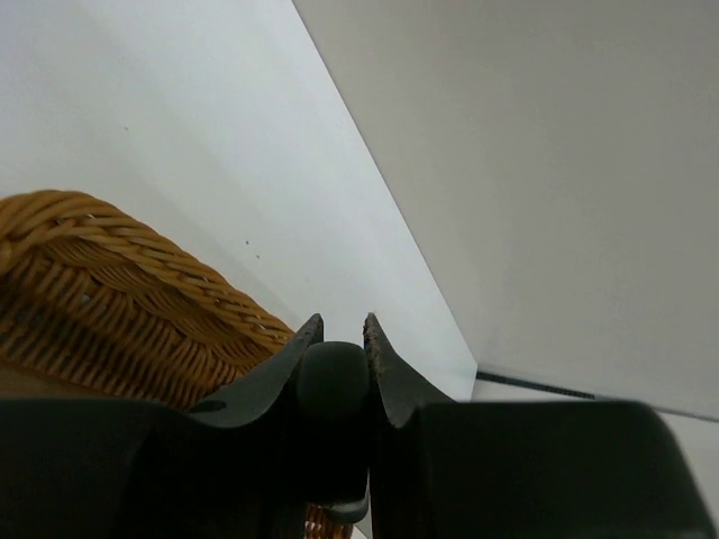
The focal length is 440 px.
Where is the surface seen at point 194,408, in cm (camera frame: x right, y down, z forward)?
(-2.8, 2.3, 7.5)

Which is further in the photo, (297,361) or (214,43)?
(214,43)

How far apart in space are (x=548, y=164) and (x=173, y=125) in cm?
28.7

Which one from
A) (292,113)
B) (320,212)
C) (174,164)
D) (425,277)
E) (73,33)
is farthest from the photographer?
(425,277)

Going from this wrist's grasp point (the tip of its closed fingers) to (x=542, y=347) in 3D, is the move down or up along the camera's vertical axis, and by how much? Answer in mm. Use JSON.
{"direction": "down", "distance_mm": 91}

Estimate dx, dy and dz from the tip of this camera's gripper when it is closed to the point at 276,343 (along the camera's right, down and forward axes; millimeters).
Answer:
(-40, 22, 95)

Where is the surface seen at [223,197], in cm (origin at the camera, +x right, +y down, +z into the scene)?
(-8.6, -4.8, 27.9)

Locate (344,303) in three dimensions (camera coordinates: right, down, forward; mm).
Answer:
(-14, 28, 406)

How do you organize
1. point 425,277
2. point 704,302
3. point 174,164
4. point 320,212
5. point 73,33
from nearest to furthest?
point 73,33
point 174,164
point 320,212
point 704,302
point 425,277

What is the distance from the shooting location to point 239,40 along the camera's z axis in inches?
11.15

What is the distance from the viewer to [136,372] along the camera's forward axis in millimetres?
227

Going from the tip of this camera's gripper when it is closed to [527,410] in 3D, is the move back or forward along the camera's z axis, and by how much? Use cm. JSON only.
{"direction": "back", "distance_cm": 11.6}

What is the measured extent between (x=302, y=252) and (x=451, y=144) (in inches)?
6.33

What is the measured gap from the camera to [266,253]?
31.6cm

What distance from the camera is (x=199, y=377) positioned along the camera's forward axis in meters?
0.260

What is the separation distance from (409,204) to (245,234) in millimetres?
225

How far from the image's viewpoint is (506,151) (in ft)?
1.210

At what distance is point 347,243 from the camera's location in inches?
15.95

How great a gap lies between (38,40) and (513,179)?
0.343m

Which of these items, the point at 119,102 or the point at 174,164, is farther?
the point at 174,164

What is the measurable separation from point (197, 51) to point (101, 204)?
5.63 inches

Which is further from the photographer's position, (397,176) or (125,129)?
(397,176)

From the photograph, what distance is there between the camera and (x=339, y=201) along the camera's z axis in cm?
39.1

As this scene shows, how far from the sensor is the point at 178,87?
247mm

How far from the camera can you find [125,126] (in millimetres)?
222

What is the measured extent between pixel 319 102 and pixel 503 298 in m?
0.344

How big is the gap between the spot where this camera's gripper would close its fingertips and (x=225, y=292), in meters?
0.083
